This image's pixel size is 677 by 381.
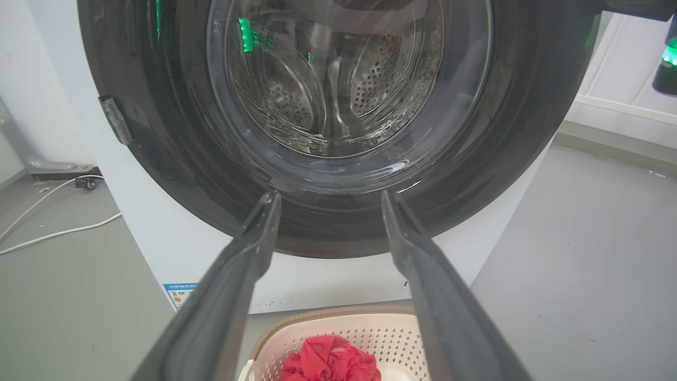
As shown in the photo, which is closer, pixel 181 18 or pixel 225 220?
pixel 181 18

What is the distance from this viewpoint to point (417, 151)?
367 millimetres

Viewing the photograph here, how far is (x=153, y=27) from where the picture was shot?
22.3cm

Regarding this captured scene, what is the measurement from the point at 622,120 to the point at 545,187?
2.900 feet

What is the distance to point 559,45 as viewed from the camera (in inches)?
9.86

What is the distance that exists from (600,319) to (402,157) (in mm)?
645

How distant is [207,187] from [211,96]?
0.343 ft

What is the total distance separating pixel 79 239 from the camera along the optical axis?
70.7cm

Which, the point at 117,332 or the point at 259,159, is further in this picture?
the point at 117,332

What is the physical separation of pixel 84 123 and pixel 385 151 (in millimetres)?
366

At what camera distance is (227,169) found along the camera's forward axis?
1.016 ft

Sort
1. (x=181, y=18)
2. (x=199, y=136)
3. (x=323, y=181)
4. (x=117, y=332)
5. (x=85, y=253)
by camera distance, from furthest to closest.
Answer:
1. (x=85, y=253)
2. (x=117, y=332)
3. (x=323, y=181)
4. (x=199, y=136)
5. (x=181, y=18)

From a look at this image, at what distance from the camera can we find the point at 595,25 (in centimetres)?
23.4

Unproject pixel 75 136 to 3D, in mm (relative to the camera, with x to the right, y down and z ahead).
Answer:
(-869, -159, 839)

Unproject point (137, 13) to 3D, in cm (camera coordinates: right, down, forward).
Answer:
(-16.8, -14.5, 21.2)

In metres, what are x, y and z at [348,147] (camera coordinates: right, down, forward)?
(0.019, -0.054, 0.393)

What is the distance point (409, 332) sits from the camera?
429 millimetres

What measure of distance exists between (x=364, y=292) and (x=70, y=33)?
550 mm

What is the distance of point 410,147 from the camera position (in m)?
0.372

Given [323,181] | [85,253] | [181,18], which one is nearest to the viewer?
[181,18]

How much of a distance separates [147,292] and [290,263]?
39.7 centimetres

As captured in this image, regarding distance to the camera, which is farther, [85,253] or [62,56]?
[85,253]

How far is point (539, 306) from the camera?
23.12 inches
